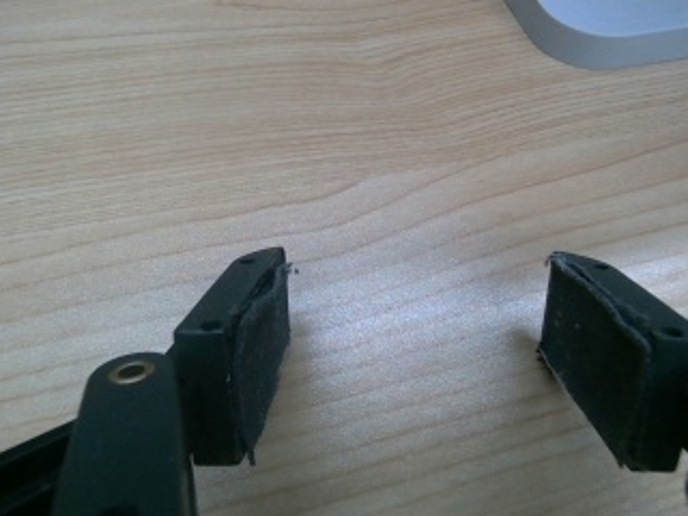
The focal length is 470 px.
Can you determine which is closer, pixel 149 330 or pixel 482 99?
pixel 149 330

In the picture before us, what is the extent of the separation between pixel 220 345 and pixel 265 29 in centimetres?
14.0

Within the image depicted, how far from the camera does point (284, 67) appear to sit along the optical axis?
0.518 feet

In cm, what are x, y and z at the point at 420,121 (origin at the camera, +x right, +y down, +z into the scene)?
(2.4, -4.2, 14.3)

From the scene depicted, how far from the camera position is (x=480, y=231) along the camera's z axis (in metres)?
0.122

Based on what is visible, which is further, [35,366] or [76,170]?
[76,170]

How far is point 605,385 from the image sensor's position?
71 millimetres

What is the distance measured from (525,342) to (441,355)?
0.066 feet

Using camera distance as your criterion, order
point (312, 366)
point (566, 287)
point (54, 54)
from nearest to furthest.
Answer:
1. point (566, 287)
2. point (312, 366)
3. point (54, 54)

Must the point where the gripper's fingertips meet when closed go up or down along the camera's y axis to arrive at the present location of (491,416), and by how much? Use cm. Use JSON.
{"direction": "down", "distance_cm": 2.7}

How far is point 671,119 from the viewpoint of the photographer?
0.140m

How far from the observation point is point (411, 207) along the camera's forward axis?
0.127m

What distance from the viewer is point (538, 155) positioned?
0.441 ft

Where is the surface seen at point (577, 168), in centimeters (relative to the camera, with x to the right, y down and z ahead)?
(6.8, -2.6, 13.2)

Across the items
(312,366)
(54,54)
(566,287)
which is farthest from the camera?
(54,54)

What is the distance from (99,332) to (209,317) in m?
0.058

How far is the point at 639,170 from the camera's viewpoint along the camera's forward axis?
13.0 centimetres

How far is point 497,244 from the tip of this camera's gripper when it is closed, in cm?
2.7

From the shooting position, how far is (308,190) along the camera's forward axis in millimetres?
132

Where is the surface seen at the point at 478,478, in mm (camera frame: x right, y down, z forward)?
(27, 45, 93)

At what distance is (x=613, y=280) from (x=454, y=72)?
0.102 metres

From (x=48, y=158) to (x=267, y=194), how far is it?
0.067m

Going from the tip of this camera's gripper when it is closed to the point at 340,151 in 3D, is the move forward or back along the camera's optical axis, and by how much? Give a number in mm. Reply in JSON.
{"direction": "forward", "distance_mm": 26}

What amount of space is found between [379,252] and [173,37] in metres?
0.114

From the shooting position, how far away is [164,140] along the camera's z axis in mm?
143

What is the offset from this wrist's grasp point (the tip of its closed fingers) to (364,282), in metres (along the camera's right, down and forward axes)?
(-0.011, -0.001, 0.004)
